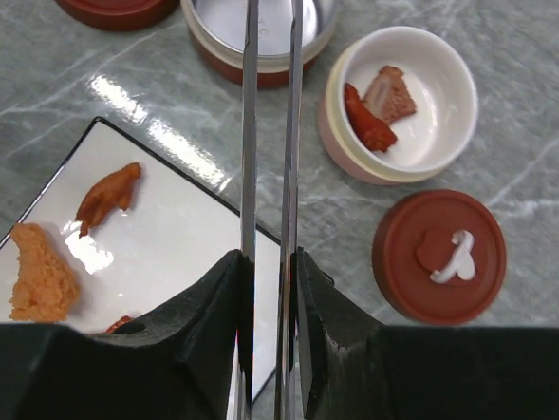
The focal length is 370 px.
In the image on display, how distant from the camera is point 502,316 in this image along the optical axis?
0.332 metres

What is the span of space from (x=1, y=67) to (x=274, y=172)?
8.77 inches

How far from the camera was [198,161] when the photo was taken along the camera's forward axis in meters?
0.300

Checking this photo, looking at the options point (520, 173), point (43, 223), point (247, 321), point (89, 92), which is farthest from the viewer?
point (520, 173)

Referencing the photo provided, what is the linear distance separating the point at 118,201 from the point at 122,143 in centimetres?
4.3

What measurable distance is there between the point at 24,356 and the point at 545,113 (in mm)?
435

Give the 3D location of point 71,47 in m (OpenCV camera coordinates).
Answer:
(-0.163, -0.127, 0.291)

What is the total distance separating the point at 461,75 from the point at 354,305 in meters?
0.259

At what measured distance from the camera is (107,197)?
262 millimetres

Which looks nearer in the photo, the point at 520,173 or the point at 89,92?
the point at 89,92

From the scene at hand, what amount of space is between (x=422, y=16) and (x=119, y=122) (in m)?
0.282

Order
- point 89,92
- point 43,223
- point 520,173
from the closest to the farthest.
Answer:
point 43,223 < point 89,92 < point 520,173

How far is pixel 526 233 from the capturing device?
13.43 inches

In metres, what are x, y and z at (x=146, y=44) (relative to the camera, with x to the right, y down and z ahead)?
(-0.107, -0.133, 0.300)

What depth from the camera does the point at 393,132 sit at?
0.281 metres

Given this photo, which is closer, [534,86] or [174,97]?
[174,97]

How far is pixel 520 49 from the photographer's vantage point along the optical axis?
1.157 feet

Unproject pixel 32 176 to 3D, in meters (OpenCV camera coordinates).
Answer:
(-0.187, -0.025, 0.280)

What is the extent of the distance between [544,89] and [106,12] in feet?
1.289

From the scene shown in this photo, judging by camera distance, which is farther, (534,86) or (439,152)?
(534,86)

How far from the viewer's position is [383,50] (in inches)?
11.58

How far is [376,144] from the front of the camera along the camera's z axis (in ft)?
0.907

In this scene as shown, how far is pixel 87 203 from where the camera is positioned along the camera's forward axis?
0.845 feet
